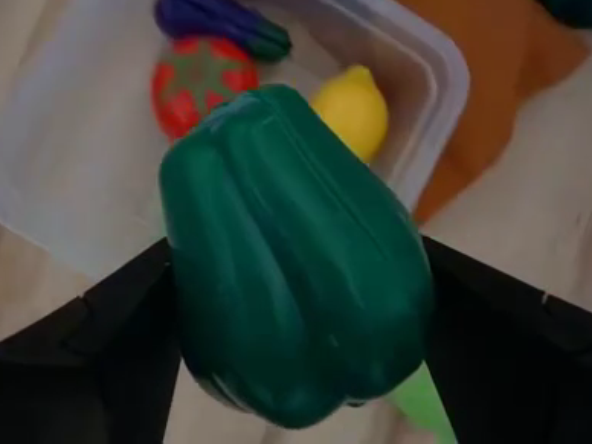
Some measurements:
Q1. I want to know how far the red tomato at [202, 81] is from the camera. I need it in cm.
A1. About 22.4 centimeters

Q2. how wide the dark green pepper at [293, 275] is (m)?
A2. About 0.039 meters

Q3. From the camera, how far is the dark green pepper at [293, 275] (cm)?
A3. About 7.0 centimeters

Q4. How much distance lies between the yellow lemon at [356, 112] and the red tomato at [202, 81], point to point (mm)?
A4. About 76 millimeters

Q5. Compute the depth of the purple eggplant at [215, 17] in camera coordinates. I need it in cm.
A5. About 24.6 centimeters

